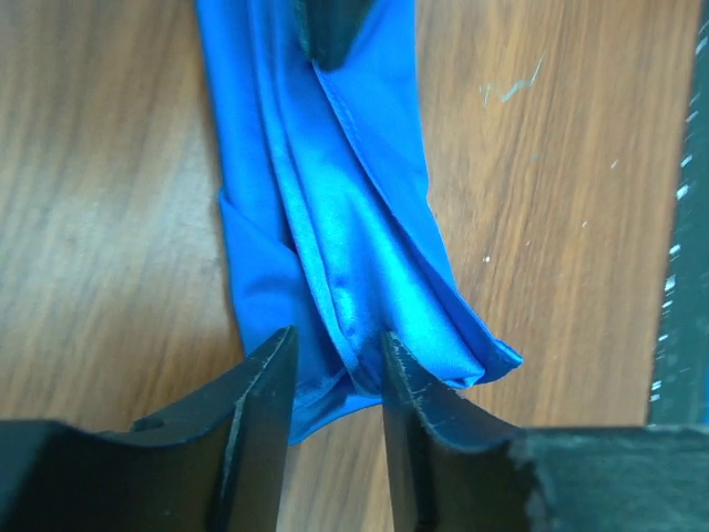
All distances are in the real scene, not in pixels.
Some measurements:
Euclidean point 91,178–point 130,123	2.3 centimeters
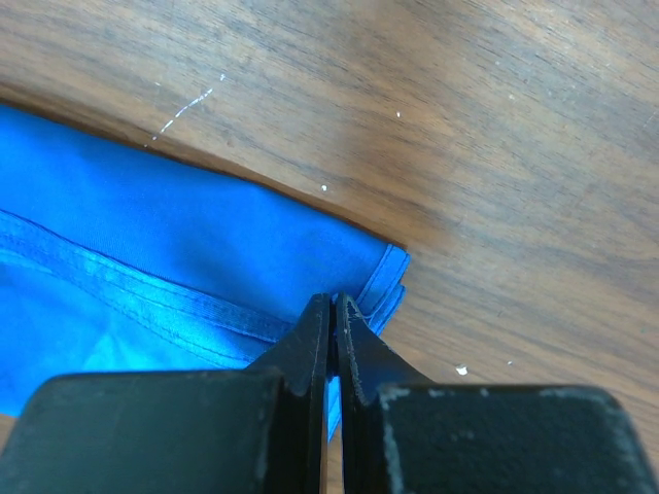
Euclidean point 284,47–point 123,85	6.3 centimeters
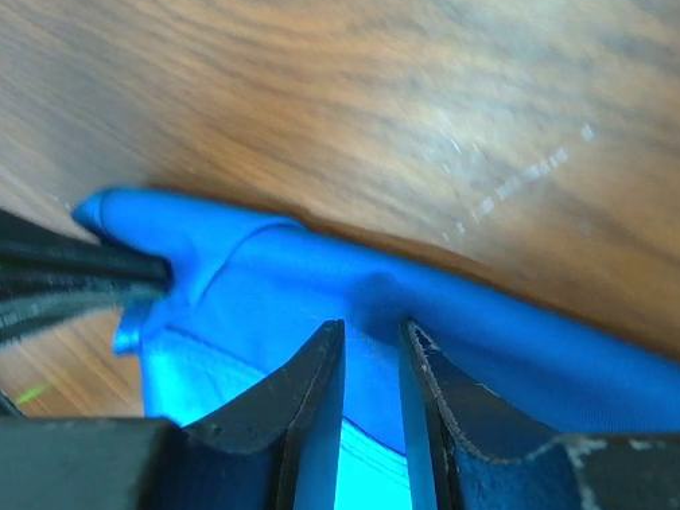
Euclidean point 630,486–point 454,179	10.4 centimeters
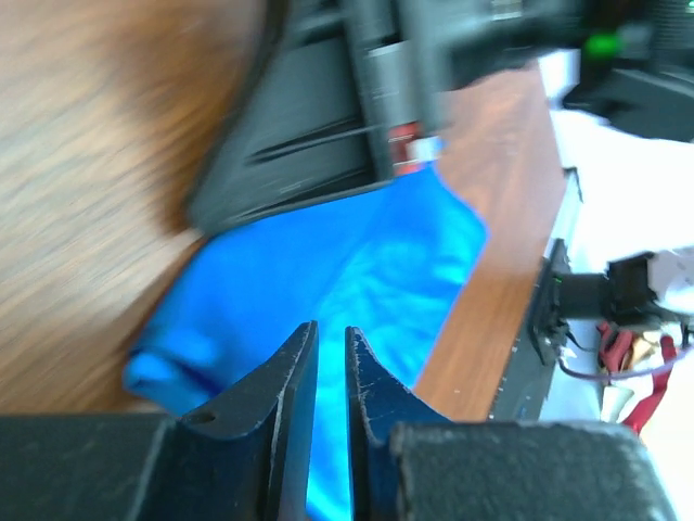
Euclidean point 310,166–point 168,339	8.6 centimeters
